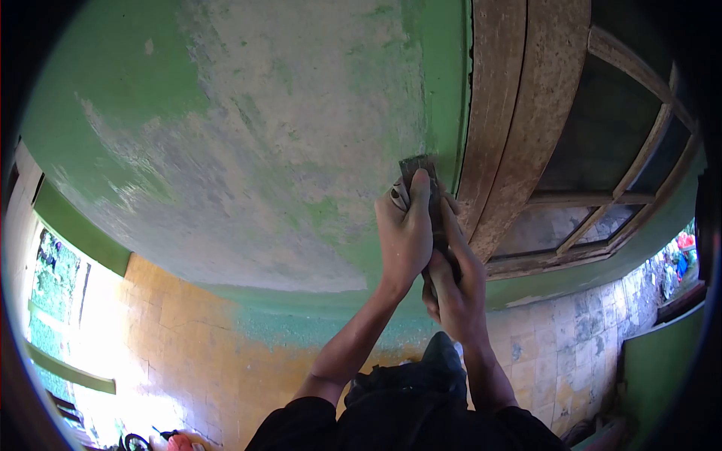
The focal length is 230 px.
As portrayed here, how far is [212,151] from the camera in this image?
233 mm

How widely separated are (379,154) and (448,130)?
0.08m

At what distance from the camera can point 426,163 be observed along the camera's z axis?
23.9 centimetres

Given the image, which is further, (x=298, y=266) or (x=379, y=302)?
(x=298, y=266)

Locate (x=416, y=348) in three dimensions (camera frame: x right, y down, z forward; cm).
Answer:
(35.5, 77.6, 130.2)

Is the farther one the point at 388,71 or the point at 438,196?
the point at 438,196

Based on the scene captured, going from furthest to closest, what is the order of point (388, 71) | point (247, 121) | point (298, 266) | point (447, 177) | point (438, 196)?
point (298, 266)
point (447, 177)
point (438, 196)
point (247, 121)
point (388, 71)

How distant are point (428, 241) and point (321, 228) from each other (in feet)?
0.70

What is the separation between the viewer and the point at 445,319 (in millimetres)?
218

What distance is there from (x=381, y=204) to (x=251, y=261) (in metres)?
0.47

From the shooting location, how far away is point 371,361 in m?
1.28

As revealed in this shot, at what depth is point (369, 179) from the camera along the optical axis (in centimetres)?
28.2

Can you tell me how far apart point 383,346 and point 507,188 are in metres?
1.34

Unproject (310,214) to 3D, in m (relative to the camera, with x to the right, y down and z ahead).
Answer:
(-0.079, -0.020, 0.356)

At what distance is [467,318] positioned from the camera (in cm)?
20.6

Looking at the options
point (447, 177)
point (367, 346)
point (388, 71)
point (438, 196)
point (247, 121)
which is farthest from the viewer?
point (367, 346)

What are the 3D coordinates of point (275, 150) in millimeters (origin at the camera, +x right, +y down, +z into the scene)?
(-98, -86, 240)

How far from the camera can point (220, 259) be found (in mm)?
591

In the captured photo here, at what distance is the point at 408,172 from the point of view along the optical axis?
244 millimetres

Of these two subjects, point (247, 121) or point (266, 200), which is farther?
point (266, 200)

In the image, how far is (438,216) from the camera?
0.799 feet

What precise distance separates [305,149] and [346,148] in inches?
1.82

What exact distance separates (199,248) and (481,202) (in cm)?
68.7
